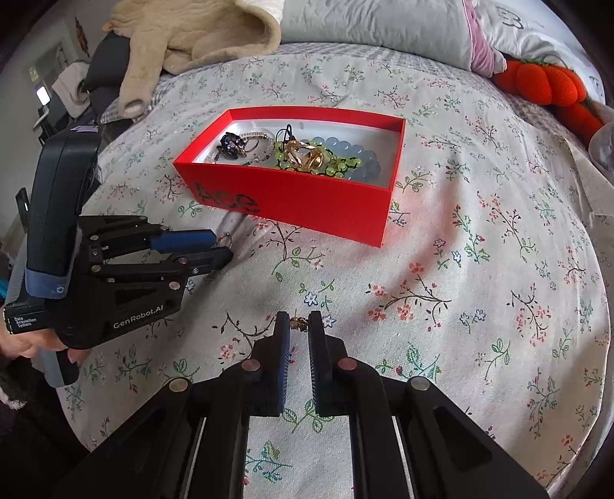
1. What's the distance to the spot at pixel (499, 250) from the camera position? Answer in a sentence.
The spot at pixel (499, 250) sits 14.5 cm from the camera.
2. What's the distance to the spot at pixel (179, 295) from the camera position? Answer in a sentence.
The spot at pixel (179, 295) sits 12.5 cm from the camera.
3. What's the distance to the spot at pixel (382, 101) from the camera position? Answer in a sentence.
The spot at pixel (382, 101) sits 30.3 cm from the camera.
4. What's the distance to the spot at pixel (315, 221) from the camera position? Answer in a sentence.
The spot at pixel (315, 221) sits 17.0 cm from the camera.
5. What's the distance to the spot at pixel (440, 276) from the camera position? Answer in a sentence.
The spot at pixel (440, 276) sits 14.2 cm from the camera.
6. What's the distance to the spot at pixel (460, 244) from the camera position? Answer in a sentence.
The spot at pixel (460, 244) sits 15.0 cm from the camera.
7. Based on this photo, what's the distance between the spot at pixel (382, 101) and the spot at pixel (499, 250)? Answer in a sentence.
distance from the spot at pixel (382, 101) to the spot at pixel (499, 250) is roughly 29.6 cm
